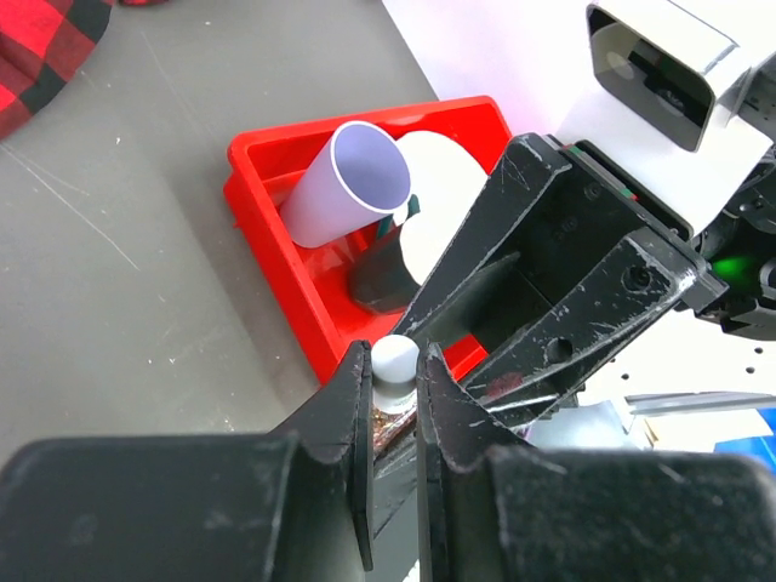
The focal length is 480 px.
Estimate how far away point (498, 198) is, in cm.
16.3
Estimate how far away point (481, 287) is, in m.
0.182
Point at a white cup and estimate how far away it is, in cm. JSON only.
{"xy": [330, 211], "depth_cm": 41.9}
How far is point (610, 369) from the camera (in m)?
0.458
